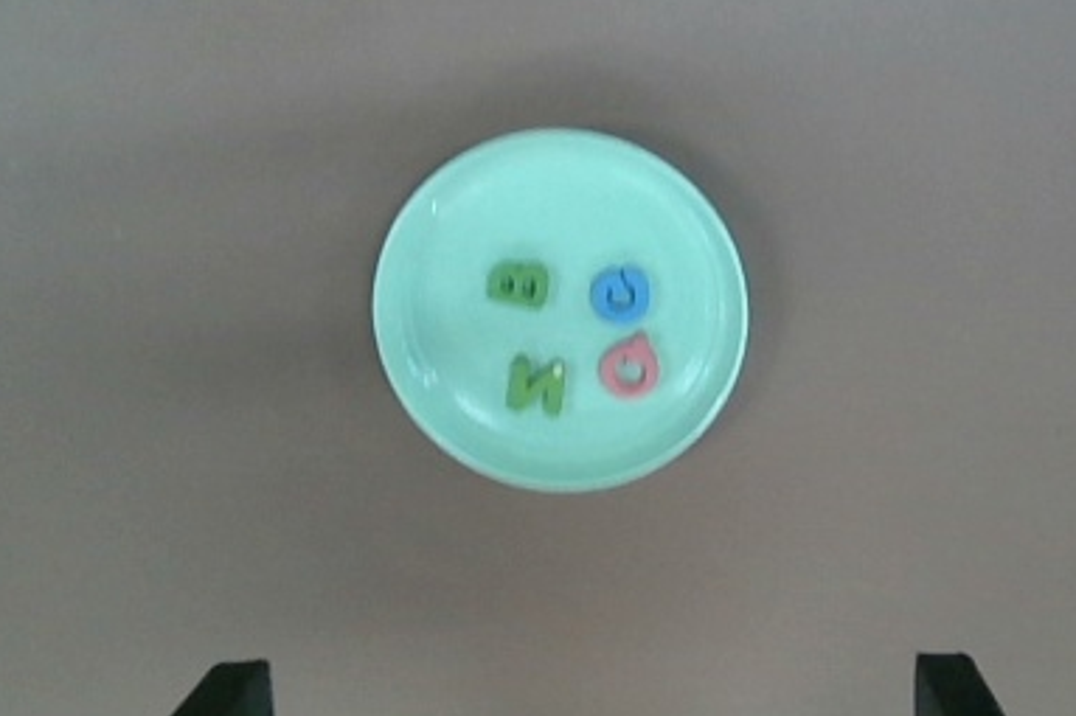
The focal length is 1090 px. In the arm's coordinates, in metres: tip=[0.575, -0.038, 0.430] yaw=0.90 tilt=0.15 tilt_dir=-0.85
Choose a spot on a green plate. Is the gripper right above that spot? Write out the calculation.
Green plate: pixel (557, 287)
Spot straight below the gripper: (658, 186)
Error right in the picture ~ -0.056 m
Error up in the picture ~ -0.057 m
Picture right, in the arm's axes = (cos(yaw), sin(yaw)) = (cos(0.90), sin(0.90)) = (0.622, 0.783)
Picture up, in the arm's axes = (-sin(yaw), cos(yaw)) = (-0.783, 0.622)
Move = error right * picture right + error up * picture up = -0.056 * (0.622, 0.783) + (-0.057) * (-0.783, 0.622) = (0.010, -0.079) m
New position = tip + move = (0.575, -0.038) + (0.010, -0.079) = (0.585, -0.117) m
Distance to move = sqrt(0.010**2 + (-0.079)**2) = 0.080 m
Lined up (within 0.02 m)? 0.080 >= 0.02, so no
